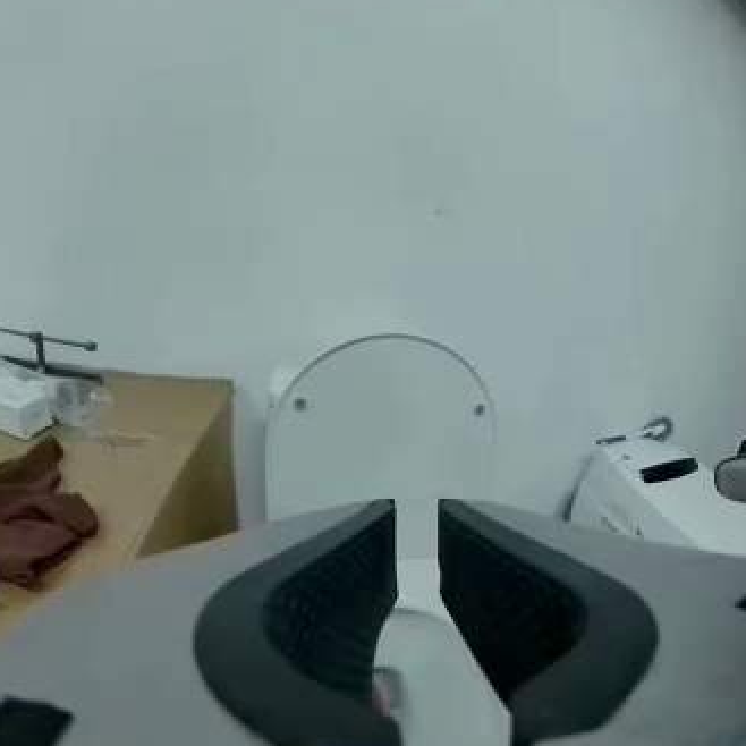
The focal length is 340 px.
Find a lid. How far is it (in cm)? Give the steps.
Position in the image: (388, 413)
Edges: (269, 432), (490, 409)
Size in the image = √((490 − 269)² + (432 − 409)²) = 222 px
Actual size ≈ 34.2 cm
Distance = focal length × actual size ÷ size in the image = 340 × 34.2 ÷ 222 = 52.4 cm
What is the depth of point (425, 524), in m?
0.541
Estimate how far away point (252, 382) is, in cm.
64.7
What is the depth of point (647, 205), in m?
0.867
